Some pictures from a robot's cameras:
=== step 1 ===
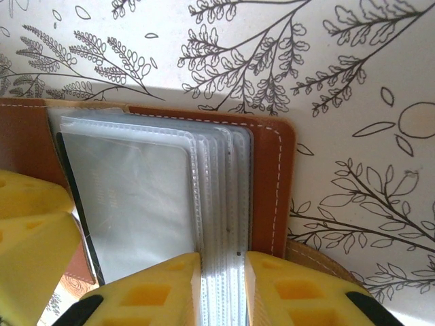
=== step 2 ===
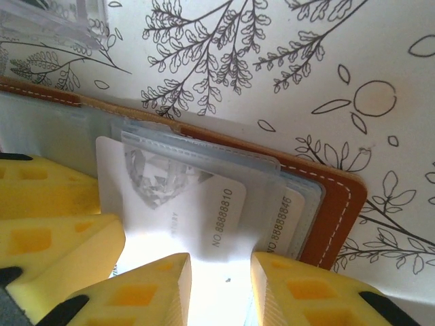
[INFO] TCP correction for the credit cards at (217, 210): 2 millimeters left, 21 millimeters up
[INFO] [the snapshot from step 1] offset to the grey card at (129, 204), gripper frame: 33 millimeters left, 19 millimeters up, 10 millimeters forward
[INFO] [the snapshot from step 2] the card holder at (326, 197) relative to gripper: 29 millimeters right, 31 millimeters up, 5 millimeters back
